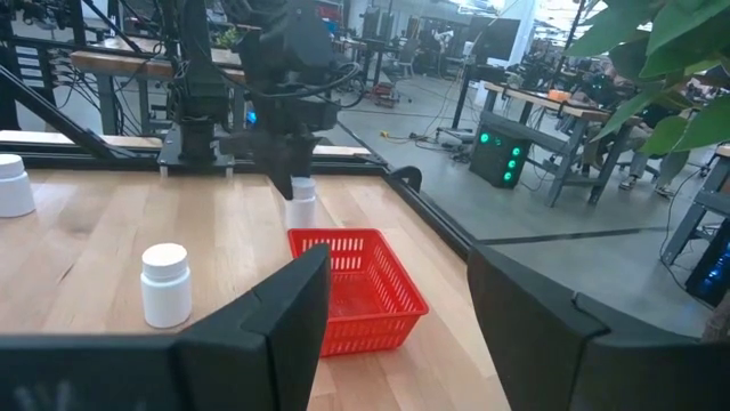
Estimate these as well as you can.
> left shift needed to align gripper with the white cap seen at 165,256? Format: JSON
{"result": true}
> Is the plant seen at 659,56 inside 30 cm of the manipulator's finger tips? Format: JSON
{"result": true}
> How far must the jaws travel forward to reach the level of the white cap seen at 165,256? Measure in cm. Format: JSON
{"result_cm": 19.4}
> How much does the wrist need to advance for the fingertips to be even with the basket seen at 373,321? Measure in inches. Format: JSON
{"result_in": 6.8}
